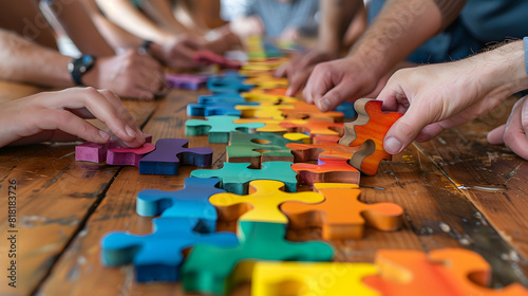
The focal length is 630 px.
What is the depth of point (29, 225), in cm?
51.0
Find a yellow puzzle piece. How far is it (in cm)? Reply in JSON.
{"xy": [260, 202], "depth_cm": 53.5}
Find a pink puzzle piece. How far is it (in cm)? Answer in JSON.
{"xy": [128, 154], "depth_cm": 64.8}
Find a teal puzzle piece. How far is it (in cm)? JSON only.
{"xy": [158, 247], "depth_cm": 46.2}
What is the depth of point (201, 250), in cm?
46.0
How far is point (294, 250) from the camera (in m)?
0.472
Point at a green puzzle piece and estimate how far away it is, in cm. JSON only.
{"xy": [246, 174], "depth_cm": 59.7}
